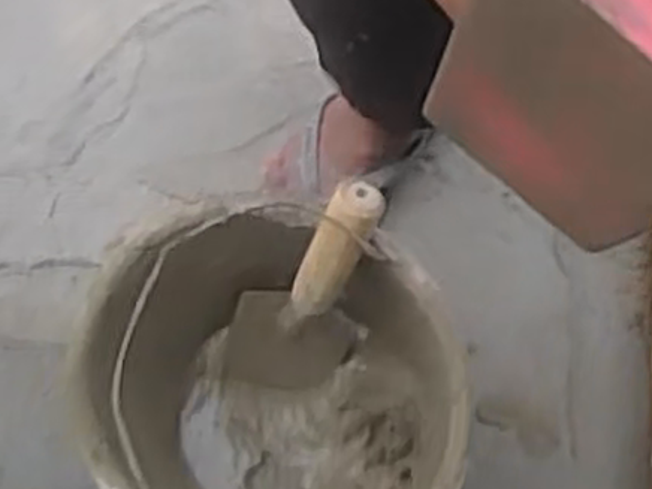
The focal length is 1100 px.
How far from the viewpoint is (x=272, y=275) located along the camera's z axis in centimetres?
86.2

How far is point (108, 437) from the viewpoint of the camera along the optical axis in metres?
0.75

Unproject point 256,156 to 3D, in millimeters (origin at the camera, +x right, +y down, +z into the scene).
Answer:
(-61, -79, 1000)

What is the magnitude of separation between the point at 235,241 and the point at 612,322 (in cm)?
35.2

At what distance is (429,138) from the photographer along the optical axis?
1.00 m

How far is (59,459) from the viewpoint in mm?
942

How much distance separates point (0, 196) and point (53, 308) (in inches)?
4.59

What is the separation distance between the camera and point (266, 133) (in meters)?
1.01

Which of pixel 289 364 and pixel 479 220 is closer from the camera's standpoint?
pixel 289 364

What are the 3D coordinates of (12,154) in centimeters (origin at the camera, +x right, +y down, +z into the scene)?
(-28.2, -8.0, 103.0)

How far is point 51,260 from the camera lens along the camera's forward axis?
39.16 inches

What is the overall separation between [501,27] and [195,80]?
0.77 metres

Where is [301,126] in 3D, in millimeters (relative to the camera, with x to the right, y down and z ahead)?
(-21, -107, 1008)

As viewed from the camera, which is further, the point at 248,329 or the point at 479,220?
the point at 479,220

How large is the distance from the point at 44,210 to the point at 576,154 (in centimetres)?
75.6

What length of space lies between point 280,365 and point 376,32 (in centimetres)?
29.3

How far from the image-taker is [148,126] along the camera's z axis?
103.4cm

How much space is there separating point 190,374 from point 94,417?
147mm

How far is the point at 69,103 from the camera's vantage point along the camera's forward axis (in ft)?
3.43

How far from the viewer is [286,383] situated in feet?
2.91
